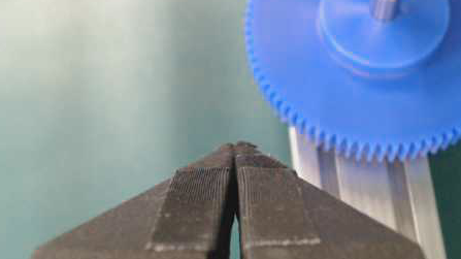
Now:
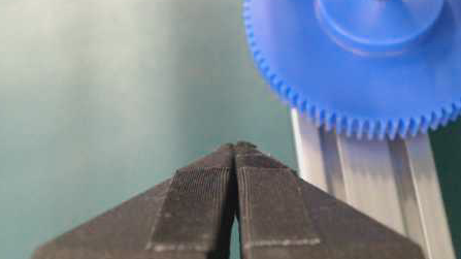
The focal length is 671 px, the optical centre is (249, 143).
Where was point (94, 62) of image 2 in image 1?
[89, 68]
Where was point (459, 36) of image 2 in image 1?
out of view
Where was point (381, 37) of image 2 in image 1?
[383, 59]
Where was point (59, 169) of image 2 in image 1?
[51, 178]
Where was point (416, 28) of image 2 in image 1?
[419, 51]
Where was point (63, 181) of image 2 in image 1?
[55, 190]
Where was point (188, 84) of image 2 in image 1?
[184, 94]
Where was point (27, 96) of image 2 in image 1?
[19, 101]
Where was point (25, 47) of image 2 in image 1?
[18, 51]
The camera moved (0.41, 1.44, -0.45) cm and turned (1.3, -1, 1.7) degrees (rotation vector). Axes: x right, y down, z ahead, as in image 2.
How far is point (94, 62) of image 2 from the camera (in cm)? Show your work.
Same point in image 1: (89, 68)
Lens distortion: small
Without the rotation = (89, 68) rotated by (-1.3, 1, -1.7) degrees = (100, 88)
Disparity in y = 88 - 62 = 26 px
Pixels from centre = 88 - 143 = -55 px
Depth = (focal length * move down - pixels from centre * move ahead) / disparity = (671 * 1.44 - (-55) * (-0.45)) / 26 = (966.24 - 24.75) / 26 = 941.49 / 26 = 36.2 cm
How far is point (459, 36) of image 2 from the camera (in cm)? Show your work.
Same point in image 1: out of view, so can't triangulate
Depth ≈ 28.7 cm
